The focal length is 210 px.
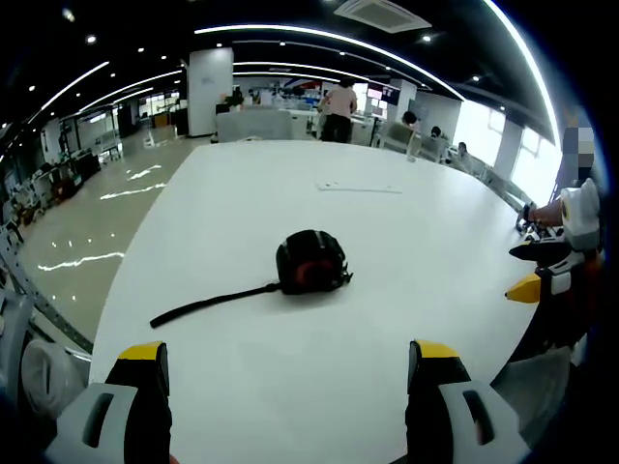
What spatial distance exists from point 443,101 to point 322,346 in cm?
712.6

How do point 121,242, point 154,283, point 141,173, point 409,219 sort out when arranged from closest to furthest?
point 154,283, point 409,219, point 121,242, point 141,173

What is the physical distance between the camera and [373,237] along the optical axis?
1.311 ft

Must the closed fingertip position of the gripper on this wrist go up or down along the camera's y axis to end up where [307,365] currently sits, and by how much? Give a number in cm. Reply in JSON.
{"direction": "down", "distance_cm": 7.9}

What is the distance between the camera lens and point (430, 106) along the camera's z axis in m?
4.147

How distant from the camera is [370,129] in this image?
3.156 m

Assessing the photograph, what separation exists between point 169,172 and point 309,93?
14.934 feet

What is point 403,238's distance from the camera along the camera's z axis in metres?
0.408

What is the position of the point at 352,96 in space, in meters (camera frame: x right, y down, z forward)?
(0.825, -2.231, 2.380)

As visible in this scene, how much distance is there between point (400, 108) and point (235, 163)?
446.0 cm

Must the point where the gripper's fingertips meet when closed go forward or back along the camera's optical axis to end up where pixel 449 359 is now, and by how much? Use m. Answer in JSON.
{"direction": "back", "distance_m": 0.047}

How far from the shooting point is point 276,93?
15.577 feet

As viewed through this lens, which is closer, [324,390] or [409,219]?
[324,390]

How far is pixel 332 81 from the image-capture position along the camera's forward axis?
188.57 inches

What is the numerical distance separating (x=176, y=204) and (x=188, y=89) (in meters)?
5.853

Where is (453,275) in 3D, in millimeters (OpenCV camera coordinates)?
(321, 63, 330)

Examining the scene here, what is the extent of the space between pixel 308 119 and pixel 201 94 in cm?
341.4

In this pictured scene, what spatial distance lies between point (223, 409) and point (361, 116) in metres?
4.513

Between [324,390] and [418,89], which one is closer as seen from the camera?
[324,390]

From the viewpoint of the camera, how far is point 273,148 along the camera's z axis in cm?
83.5

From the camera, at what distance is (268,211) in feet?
1.433

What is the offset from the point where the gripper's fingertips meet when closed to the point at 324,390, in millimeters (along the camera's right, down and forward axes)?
(26, 100, 68)

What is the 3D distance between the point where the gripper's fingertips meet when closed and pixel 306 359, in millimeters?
122

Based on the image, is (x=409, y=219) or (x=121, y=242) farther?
(x=121, y=242)

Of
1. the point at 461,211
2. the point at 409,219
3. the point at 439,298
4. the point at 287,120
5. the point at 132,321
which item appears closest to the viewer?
the point at 132,321

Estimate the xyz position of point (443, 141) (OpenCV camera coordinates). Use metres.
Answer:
(2.753, -1.960, 2.755)

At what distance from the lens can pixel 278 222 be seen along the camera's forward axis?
0.406 metres
